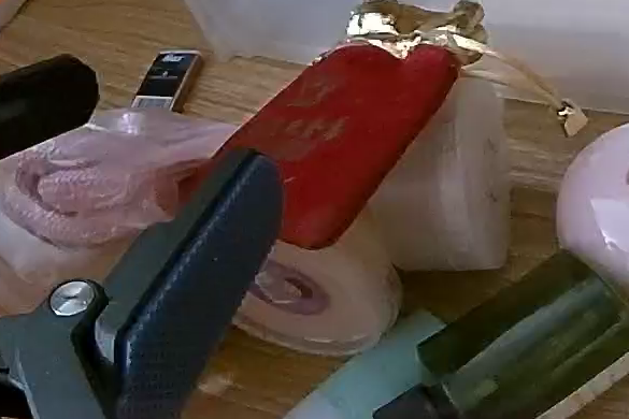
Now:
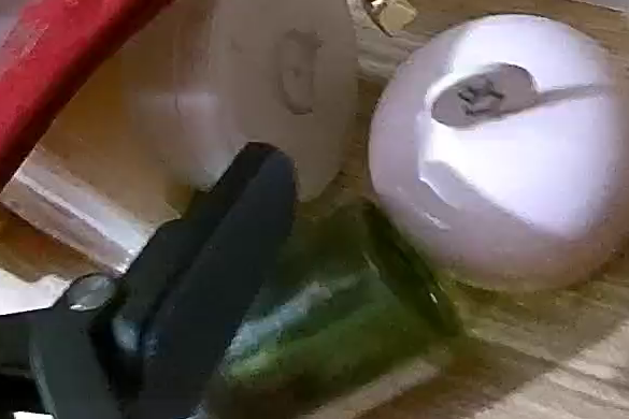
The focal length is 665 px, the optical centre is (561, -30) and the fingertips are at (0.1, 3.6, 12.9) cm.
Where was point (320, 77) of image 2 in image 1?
[497, 178]
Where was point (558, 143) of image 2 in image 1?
out of view
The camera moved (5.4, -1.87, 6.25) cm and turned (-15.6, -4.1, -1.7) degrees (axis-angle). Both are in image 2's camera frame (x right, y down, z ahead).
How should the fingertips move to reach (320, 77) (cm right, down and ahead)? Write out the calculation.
Match in image 1: (497, 178)
Lens distortion: large, but it has little effect on this depth
Corrected for the turn = (497, 178) rotated by (15.6, 4.1, 1.7) degrees = (544, -11)
Parallax in x = 544 - 320 = 224 px
Pixels from centre = 544 - 561 = -17 px
Depth = (focal length * move right - pixels from centre * move ahead) / parallax = (665 * 5.4 - (-17) * 6.25) / 224 = (3591 - (-106.25)) / 224 = 3697.25 / 224 = 16.5 cm
Right of the camera ≈ -6.3 cm
Down from the camera ≈ 2.8 cm
From the fingertips = (right, down, depth) - fingertips = (-6.3, 2.8, 16.5) - (0.1, 3.6, 12.9) = (-6.4, -0.8, 3.6) cm
Would closing now pinch that exact spot? no
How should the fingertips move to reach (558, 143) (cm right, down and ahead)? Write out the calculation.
Match in image 1: out of view, so can't triangulate
Depth by eye ≈ 12.1 cm
Right of the camera = (x - centre x) * depth / focal length = (558 - 561) * 12.1 / 665 = -0.1 cm
Down from the camera = (y - centre y) * depth / focal length = (143 - (-30)) * 12.1 / 665 = 3.1 cm
From the fingertips = (right, down, depth) - fingertips = (-0.1, 3.1, 12.1) - (0.1, 3.6, 12.9) = (-0.2, -0.5, -0.8) cm
Would closing now pinch that exact spot? yes
